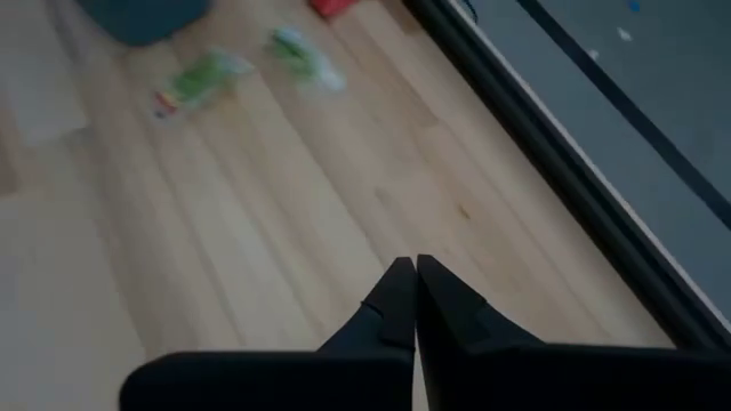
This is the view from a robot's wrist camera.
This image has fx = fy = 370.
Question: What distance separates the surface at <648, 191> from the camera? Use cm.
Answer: 120.7cm

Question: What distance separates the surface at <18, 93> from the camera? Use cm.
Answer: 26.0cm

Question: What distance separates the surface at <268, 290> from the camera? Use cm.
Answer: 22.6cm

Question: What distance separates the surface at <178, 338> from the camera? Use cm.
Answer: 21.4cm

